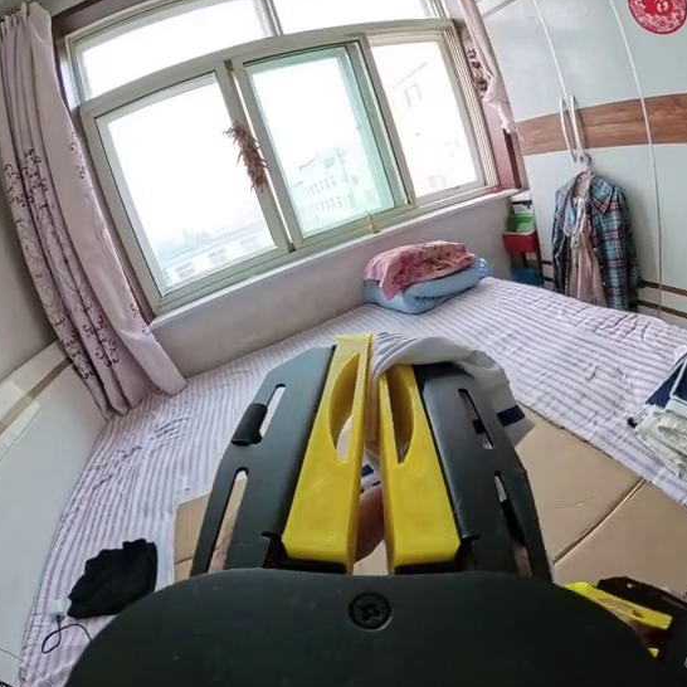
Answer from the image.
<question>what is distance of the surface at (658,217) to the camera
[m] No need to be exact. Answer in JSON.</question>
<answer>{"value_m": 2.1}</answer>
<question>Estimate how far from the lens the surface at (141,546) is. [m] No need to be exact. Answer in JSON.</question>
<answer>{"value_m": 1.4}</answer>
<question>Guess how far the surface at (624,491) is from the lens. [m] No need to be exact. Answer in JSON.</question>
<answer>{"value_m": 0.9}</answer>
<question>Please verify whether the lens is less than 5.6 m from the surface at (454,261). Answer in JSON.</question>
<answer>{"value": true}</answer>
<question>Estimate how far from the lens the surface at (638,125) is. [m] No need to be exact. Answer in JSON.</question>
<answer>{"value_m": 1.8}</answer>
